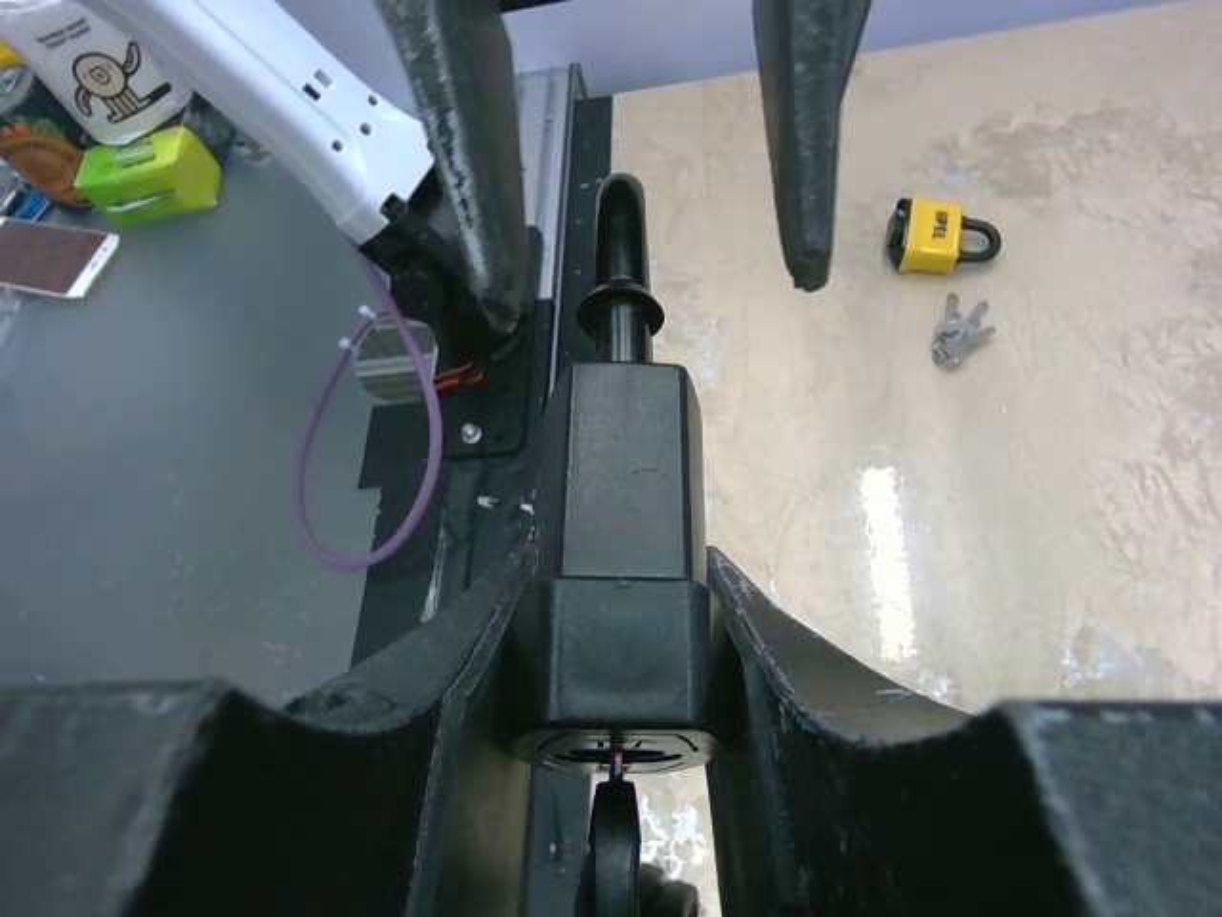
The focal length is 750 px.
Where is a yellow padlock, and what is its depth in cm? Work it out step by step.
Pixel: (927, 228)
Edge pixels: (889, 233), (1001, 239)
Span in pixels = √((1001 - 889)² + (239 - 233)²) = 112 px
Real span ≈ 7.3 cm
Distance = focal length × real span / span in pixels = 750 × 7.3 / 112 = 48.9 cm
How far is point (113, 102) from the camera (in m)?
0.628
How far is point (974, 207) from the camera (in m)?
0.524
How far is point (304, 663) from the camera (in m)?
0.460
